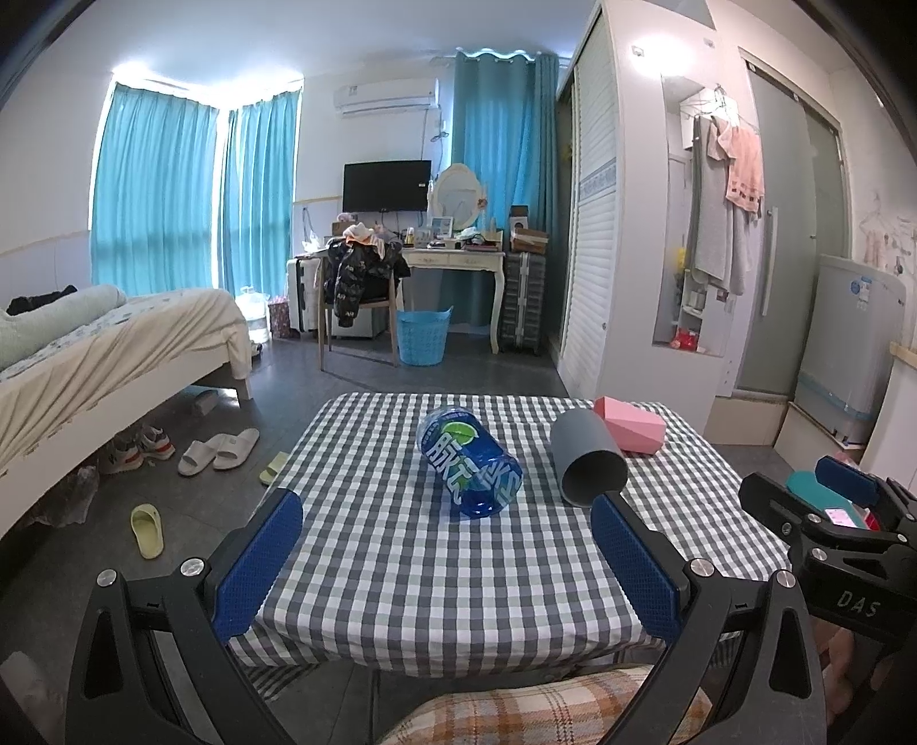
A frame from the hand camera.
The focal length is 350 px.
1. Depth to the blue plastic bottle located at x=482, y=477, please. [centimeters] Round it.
29cm
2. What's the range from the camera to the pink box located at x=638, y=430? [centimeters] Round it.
39cm
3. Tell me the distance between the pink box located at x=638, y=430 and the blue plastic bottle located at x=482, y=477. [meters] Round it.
0.23m
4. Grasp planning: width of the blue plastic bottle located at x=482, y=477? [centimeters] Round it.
6cm
